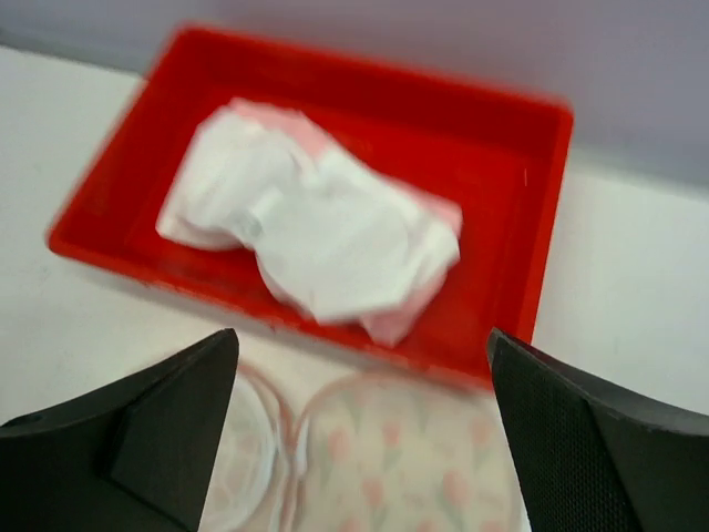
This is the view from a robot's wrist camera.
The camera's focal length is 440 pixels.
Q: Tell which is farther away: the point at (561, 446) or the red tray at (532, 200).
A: The red tray at (532, 200)
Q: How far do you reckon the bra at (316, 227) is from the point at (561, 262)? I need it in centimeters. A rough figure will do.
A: 25 centimeters
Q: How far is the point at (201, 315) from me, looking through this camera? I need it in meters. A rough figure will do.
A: 0.44 meters
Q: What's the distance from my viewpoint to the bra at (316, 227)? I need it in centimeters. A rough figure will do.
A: 38 centimeters
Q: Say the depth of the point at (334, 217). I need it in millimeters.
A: 387 millimeters
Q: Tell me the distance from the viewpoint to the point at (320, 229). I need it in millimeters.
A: 382 millimeters
